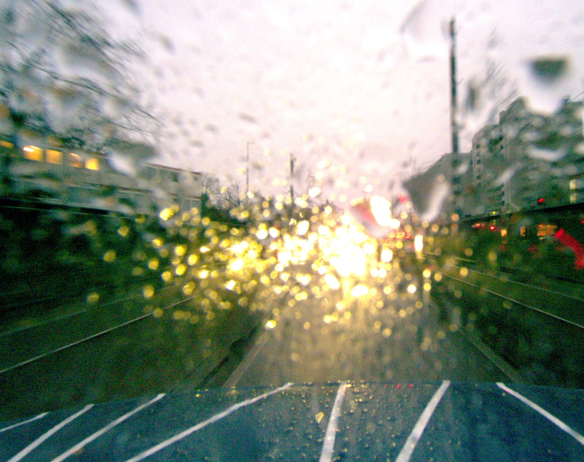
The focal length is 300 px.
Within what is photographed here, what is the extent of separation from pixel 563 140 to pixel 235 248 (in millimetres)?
93861

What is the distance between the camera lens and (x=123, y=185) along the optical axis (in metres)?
31.1

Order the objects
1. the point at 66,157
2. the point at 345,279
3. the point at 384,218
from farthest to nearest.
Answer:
the point at 384,218 → the point at 66,157 → the point at 345,279

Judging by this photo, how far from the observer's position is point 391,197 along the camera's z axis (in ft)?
88.5

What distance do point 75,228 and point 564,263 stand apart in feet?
63.8

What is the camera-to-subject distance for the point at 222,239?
23.3 ft

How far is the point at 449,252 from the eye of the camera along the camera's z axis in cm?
705

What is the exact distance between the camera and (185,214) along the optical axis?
35888 millimetres

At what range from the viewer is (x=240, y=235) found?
8.18m

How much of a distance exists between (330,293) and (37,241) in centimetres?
1130

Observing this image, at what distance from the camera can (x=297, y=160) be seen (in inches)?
611

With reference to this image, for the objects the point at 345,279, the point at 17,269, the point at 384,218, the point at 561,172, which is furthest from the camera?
the point at 561,172

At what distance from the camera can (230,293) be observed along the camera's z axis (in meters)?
6.89

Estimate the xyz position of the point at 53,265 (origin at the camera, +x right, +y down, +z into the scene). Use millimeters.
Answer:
(-8703, 1295, 13275)

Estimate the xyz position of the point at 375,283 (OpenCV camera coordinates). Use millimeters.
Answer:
(2535, 1550, 8763)

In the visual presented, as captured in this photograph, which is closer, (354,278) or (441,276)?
(441,276)

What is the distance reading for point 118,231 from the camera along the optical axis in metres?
16.4

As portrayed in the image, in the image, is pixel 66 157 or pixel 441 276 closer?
pixel 441 276

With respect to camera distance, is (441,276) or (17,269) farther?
(17,269)

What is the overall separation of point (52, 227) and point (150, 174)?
69.3 feet

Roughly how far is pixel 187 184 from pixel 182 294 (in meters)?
33.0

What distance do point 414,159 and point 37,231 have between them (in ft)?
57.1

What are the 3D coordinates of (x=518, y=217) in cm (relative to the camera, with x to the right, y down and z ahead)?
(4734, -276, 5613)
